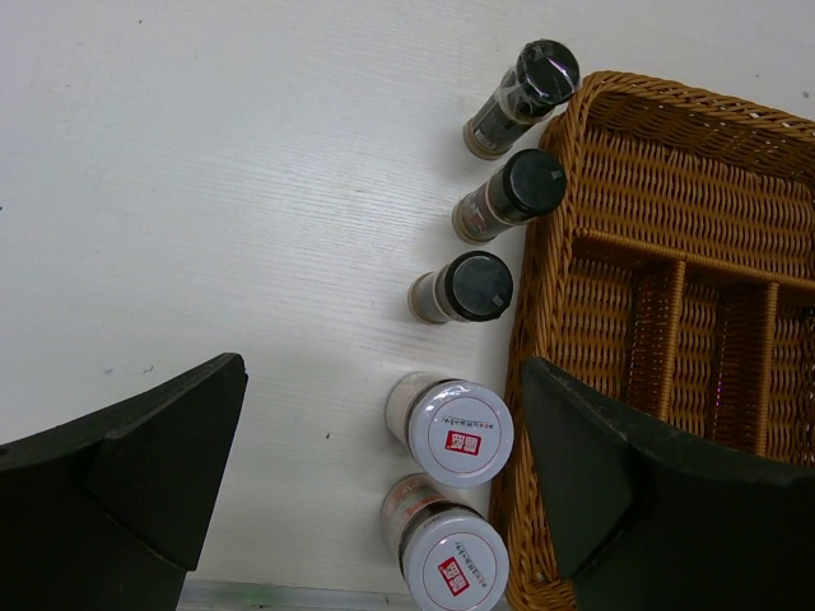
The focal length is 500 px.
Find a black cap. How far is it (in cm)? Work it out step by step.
Position in the image: (476, 279)
Edge pixels: (478, 251), (478, 321)
Size in the image = 321 − 251 = 70 px
Real size ≈ 3.9 cm
Depth = focal length × real size ÷ size in the image = 500 × 3.9 ÷ 70 = 27.9 cm
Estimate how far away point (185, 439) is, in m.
0.11
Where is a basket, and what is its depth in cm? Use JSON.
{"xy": [669, 273], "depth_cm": 37.3}
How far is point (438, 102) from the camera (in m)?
0.40
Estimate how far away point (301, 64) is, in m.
0.38
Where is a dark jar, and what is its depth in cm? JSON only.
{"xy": [541, 82], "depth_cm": 29.5}
